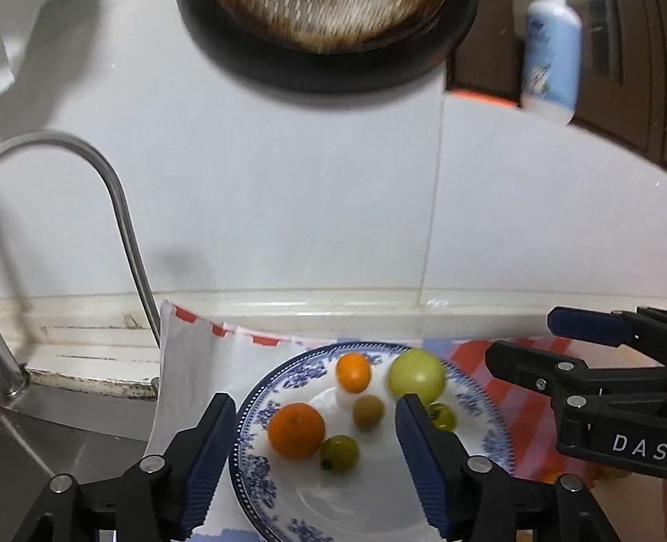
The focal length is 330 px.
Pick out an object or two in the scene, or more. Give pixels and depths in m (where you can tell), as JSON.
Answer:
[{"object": "curved faucet", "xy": [48, 139]}, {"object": "brownish small fruit", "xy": [367, 412], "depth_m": 0.237}, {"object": "steel sink", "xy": [21, 461]}, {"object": "dark pan", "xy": [325, 11]}, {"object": "white bottle", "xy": [551, 49]}, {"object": "green apple", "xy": [416, 376], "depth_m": 0.246}]

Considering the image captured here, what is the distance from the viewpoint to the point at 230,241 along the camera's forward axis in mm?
290

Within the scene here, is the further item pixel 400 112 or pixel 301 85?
pixel 400 112

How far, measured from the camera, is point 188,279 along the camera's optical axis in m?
0.31

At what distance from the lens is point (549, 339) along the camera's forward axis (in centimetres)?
32.9

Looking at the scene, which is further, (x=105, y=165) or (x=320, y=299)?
(x=320, y=299)

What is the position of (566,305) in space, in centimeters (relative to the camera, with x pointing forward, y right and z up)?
(32.9, 28.2, -3.1)

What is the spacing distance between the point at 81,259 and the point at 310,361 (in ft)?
0.89

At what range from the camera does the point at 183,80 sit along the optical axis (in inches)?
8.59

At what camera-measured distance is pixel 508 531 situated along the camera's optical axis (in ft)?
0.15

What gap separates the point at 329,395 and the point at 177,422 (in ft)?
0.42

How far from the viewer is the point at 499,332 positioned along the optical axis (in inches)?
12.99

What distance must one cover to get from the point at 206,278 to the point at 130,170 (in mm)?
129

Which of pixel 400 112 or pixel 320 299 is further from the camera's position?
pixel 320 299

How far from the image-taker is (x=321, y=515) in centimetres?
17.4

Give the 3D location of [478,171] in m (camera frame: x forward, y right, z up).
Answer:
(0.266, 0.127, 0.090)

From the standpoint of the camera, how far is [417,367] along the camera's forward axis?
248 millimetres

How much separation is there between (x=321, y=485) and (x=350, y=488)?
2.0 cm
